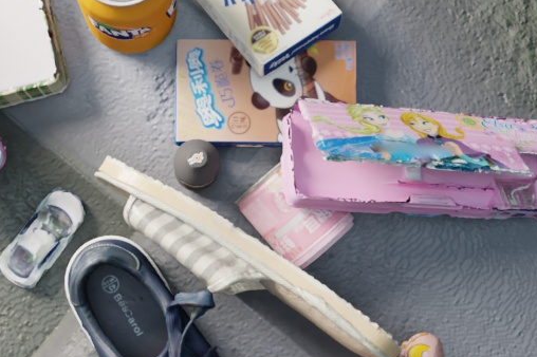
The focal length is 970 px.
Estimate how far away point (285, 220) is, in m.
0.75
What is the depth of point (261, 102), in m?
0.80
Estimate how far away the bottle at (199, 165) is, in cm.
76.8
